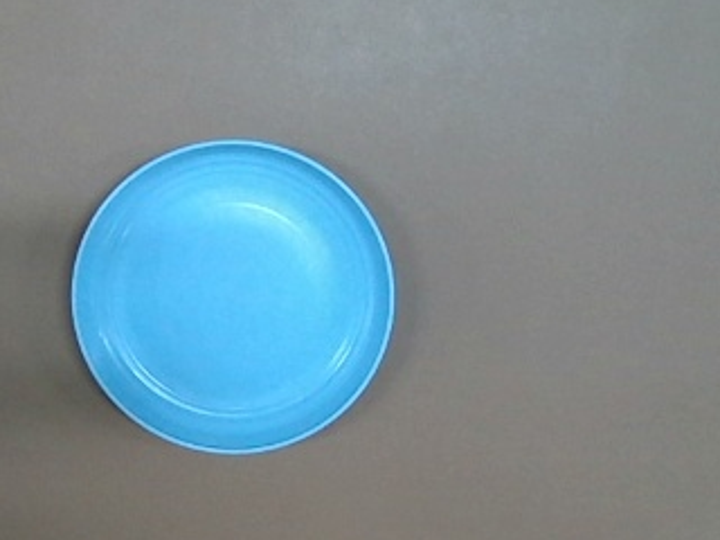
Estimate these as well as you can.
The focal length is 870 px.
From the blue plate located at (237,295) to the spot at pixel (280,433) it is 9.1 cm.
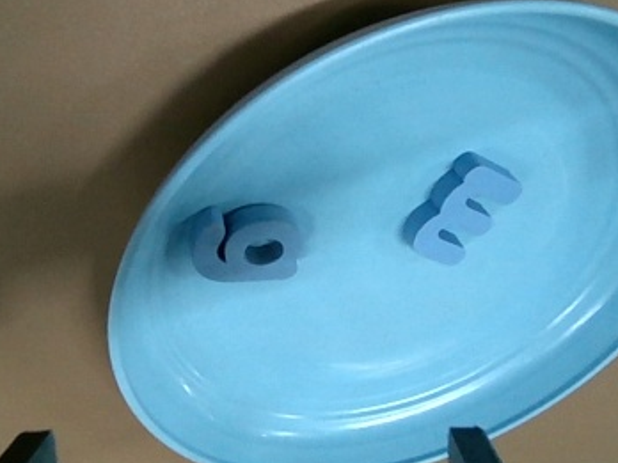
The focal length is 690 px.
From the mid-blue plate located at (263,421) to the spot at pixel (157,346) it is 6.1 cm.
